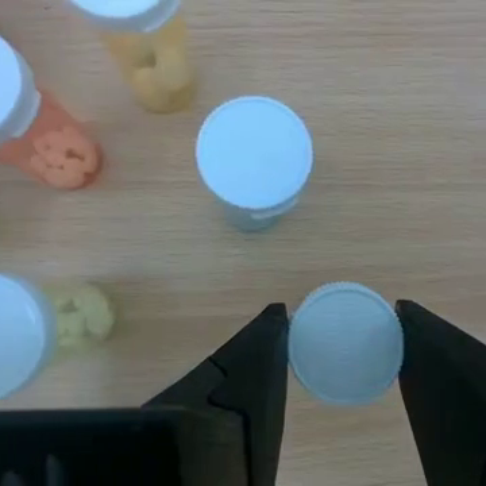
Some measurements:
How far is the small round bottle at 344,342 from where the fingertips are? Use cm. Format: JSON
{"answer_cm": 1.5}

